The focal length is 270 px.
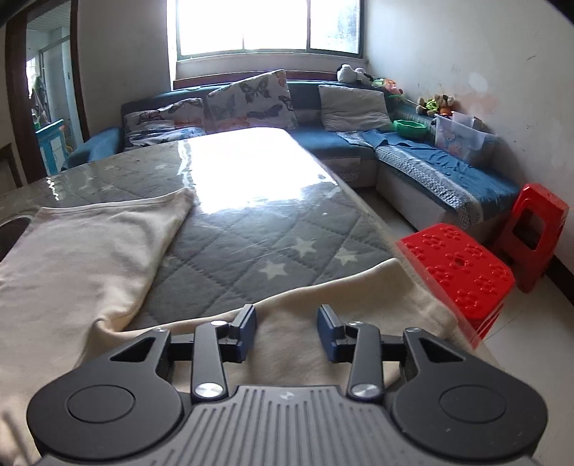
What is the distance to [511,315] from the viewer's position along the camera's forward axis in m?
0.906

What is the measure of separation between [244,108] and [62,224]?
1708 mm

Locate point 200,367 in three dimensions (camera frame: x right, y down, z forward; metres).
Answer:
(-0.024, 0.033, 0.067)

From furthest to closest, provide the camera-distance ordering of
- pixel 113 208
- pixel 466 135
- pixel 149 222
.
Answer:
pixel 466 135 > pixel 113 208 > pixel 149 222

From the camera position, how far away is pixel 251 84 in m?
1.608

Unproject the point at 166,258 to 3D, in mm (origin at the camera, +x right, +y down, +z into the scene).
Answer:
(-105, 8, 217)

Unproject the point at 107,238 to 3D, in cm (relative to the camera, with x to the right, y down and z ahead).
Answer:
(-18.4, -1.1, 22.8)

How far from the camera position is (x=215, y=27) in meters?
1.867

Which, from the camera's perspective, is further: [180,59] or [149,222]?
[180,59]

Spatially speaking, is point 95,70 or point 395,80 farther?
point 395,80

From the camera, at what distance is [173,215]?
25.8 cm

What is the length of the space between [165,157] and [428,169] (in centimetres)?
127.1

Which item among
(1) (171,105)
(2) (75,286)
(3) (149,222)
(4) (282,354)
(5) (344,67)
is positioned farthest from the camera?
(5) (344,67)

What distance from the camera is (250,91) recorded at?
163.0 centimetres

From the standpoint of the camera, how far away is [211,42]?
1.968m

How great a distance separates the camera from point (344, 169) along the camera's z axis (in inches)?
60.93

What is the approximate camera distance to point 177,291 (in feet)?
0.615

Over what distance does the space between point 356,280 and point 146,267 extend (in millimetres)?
161

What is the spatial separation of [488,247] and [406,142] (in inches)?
34.08

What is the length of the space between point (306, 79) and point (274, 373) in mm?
2592

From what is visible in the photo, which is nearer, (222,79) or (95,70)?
(95,70)

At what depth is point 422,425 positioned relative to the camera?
43 millimetres

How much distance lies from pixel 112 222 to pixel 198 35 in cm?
271.9
